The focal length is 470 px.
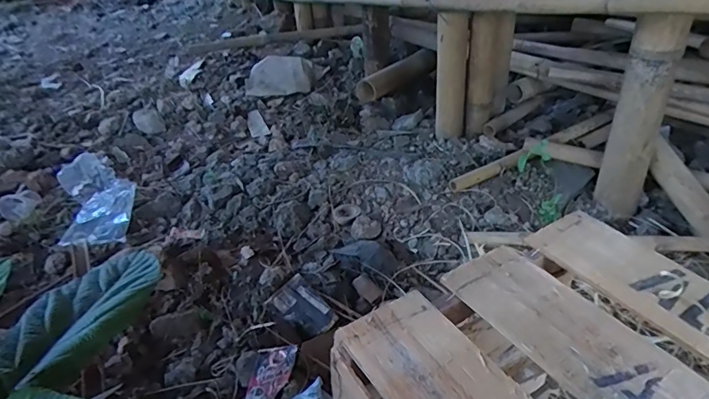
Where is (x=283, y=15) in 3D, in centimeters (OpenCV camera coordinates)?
(-32.1, -82.9, 213.3)

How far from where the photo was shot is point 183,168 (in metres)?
1.378

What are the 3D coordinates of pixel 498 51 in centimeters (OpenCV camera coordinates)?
(39.6, -40.8, 130.7)

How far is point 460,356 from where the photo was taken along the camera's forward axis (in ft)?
1.327

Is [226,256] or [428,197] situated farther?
[428,197]

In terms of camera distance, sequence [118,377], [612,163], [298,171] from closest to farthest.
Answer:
[118,377] → [612,163] → [298,171]

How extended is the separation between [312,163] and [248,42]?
95.1 cm

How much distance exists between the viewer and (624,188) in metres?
1.090

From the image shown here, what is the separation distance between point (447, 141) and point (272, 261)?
2.136 feet

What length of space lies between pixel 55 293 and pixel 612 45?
6.246 ft

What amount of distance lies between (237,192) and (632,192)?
37.68 inches

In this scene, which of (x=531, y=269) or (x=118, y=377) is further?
(x=118, y=377)

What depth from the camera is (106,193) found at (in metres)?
1.213

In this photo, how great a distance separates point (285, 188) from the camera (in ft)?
4.125

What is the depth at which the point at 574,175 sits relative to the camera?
122.7cm

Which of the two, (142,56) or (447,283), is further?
(142,56)

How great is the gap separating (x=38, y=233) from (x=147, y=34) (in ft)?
5.917

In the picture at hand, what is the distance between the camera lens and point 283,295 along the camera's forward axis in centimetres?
97.4

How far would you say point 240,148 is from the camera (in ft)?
4.870

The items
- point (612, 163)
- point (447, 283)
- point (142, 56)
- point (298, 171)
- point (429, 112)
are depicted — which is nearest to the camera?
point (447, 283)

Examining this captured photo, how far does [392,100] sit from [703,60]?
2.973 feet

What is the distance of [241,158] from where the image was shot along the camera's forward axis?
1424 millimetres

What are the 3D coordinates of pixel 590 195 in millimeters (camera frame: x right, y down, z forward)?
(598, -11, 1196)
